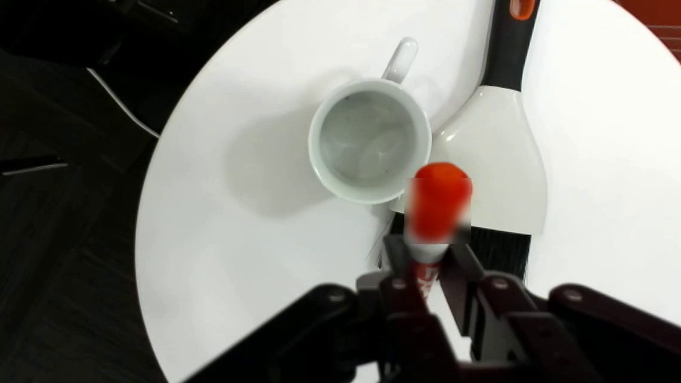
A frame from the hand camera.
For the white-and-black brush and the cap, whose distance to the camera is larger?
Between the white-and-black brush and the cap, the object deeper in the scene is the white-and-black brush.
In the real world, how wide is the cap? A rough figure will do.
The physical width of the cap comes out to 18mm.
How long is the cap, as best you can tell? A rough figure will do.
The longest visible dimension of the cap is 28mm.
